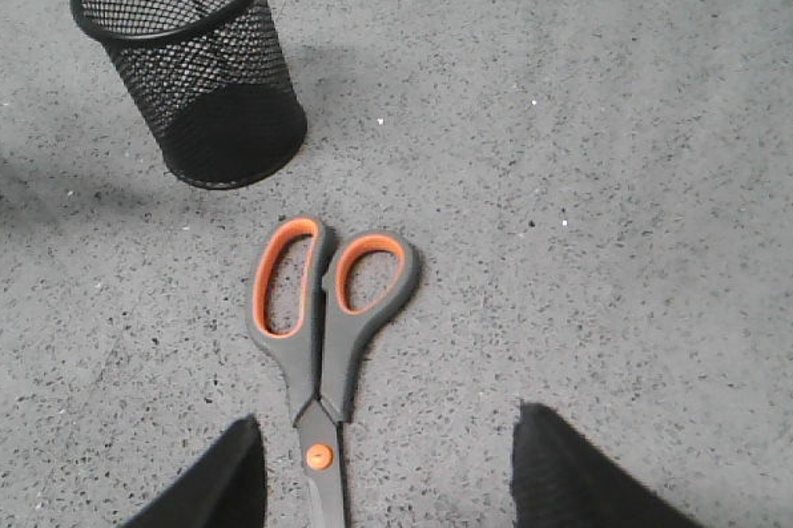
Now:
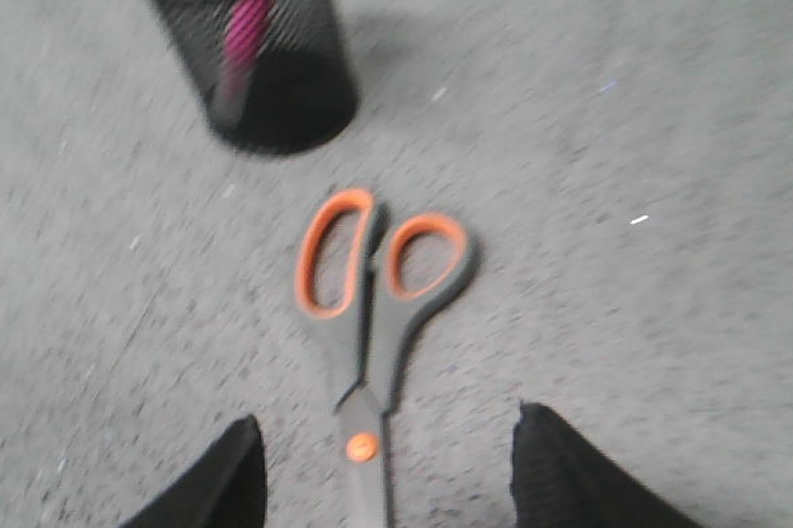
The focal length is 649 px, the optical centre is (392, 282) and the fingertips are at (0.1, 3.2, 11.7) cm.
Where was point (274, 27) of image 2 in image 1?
[223, 66]
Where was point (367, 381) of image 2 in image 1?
[322, 394]
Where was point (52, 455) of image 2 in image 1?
[30, 496]
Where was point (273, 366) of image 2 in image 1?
[234, 390]
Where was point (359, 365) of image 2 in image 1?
[315, 380]
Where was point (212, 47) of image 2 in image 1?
[167, 90]
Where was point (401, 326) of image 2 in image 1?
[351, 340]
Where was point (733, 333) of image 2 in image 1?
[654, 319]
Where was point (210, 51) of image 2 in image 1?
[166, 93]
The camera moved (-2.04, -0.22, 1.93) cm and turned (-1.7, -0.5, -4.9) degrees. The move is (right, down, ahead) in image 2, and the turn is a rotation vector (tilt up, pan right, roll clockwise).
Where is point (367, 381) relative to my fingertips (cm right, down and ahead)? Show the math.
Same point in image 1: (322, 394)
Lens distortion: small
Corrected for the turn = (322, 394) rotated by (1.7, 0.5, 4.9) degrees = (320, 368)
Disparity in x = 320 - 367 = -47 px
Pixels from centre = 320 - 392 = -72 px
Depth = (focal length × move right - pixels from centre × move ahead) / disparity = (649 × (-2.04) - (-72) × 1.93) / (-47) = (-1323.96 - (-138.96)) / (-47) = -1185 / (-47) = 25.2 cm
Right of the camera = (x - centre x) × depth / focal length = (367 - 392) × 25.2 / 649 = -1.0 cm
Down from the camera = (y - centre y) × depth / focal length = (381 - 282) × 25.2 / 649 = 3.8 cm
From the fingertips = (right, down, depth) - fingertips = (-1.0, 3.8, 25.2) - (0.1, 3.2, 11.7) = (-1.1, 0.6, 13.5) cm
Would closing now pinch that exact spot? no
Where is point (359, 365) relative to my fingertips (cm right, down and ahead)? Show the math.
Same point in image 1: (315, 380)
Lens distortion: small
Corrected for the turn = (315, 380) rotated by (1.7, 0.5, 4.9) degrees = (314, 354)
Disparity in x = 314 - 359 = -45 px
Pixels from centre = 314 - 392 = -78 px
Depth = (focal length × move right - pixels from centre × move ahead) / disparity = (649 × (-2.04) - (-78) × 1.93) / (-45) = (-1323.96 - (-150.54)) / (-45) = -1173.42 / (-45) = 26.1 cm
Right of the camera = (x - centre x) × depth / focal length = (359 - 392) × 26.1 / 649 = -1.3 cm
Down from the camera = (y - centre y) × depth / focal length = (365 - 282) × 26.1 / 649 = 3.3 cm
From the fingertips = (right, down, depth) - fingertips = (-1.3, 3.3, 26.1) - (0.1, 3.2, 11.7) = (-1.4, 0.1, 14.4) cm
Would closing now pinch that exact spot? no
